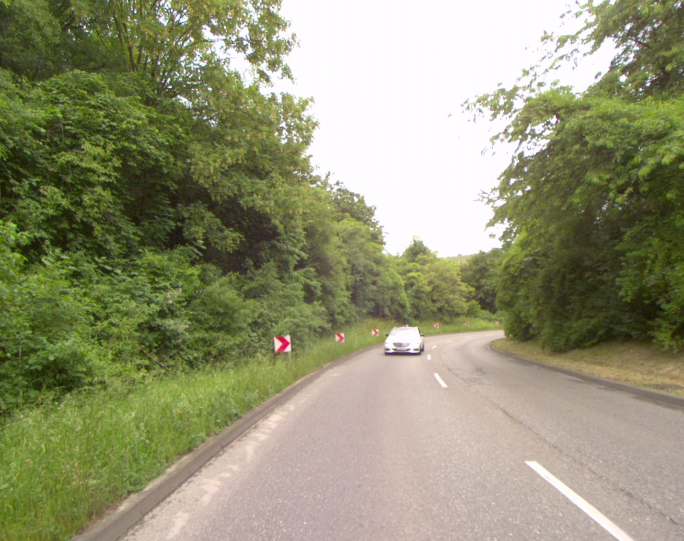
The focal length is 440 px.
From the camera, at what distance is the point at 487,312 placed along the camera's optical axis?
6815cm

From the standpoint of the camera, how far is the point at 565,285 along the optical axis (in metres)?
16.9

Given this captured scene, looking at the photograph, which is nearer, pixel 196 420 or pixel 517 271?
pixel 196 420

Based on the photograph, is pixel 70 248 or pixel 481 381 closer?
pixel 70 248

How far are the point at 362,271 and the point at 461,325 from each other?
26430 millimetres

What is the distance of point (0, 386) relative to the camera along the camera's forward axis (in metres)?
5.98

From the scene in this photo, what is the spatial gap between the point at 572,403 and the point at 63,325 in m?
9.22

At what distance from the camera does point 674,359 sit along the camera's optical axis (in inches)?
424

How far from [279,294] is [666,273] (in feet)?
40.1

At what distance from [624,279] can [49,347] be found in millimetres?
12931

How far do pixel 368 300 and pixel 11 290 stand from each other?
38.6 m

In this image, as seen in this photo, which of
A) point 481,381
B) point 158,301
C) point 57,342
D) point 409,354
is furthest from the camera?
point 409,354

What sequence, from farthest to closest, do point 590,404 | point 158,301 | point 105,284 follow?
point 158,301 > point 105,284 > point 590,404

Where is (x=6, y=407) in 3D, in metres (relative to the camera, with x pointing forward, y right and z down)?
(5.75, -4.43, 1.83)

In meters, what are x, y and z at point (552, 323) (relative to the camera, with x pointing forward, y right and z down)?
(17.78, 8.82, 2.21)

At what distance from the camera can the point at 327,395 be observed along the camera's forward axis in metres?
10.4

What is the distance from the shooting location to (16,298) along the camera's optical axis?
507 cm

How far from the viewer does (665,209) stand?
1075 cm

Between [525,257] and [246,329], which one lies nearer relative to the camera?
[246,329]

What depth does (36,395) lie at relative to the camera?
654cm

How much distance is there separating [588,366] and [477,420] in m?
8.47

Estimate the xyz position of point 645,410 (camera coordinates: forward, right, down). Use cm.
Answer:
(745, 552, 252)

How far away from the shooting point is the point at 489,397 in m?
9.24
